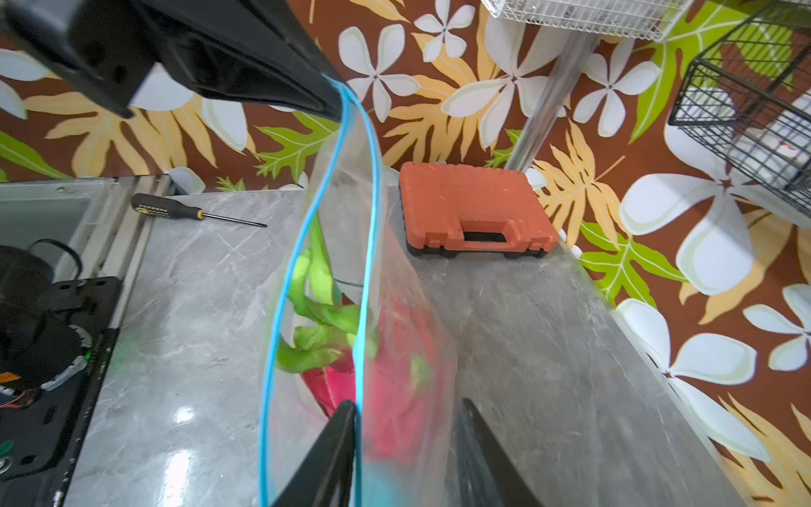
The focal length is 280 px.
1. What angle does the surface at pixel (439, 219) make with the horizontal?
about 3 degrees
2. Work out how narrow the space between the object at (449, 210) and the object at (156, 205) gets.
about 0.224 m
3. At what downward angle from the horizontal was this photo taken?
about 50 degrees
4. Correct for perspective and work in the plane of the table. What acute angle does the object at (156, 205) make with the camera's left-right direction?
about 1 degree
